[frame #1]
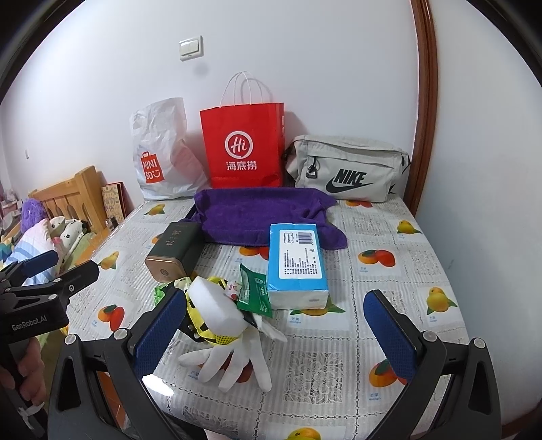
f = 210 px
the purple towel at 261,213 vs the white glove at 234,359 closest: The white glove.
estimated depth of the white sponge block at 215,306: 224 mm.
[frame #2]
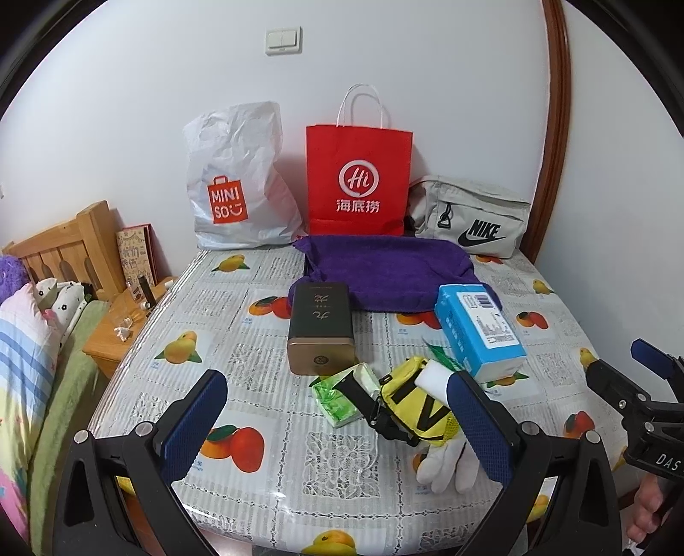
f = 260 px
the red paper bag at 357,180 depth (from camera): 531 mm.
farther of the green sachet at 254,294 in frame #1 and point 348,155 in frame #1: Point 348,155 in frame #1.
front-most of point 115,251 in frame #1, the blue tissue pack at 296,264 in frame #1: The blue tissue pack at 296,264 in frame #1.
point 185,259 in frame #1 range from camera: 352 mm.
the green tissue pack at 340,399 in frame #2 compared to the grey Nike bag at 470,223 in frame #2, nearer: The green tissue pack.
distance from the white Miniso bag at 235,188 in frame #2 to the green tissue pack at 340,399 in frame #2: 426 mm.
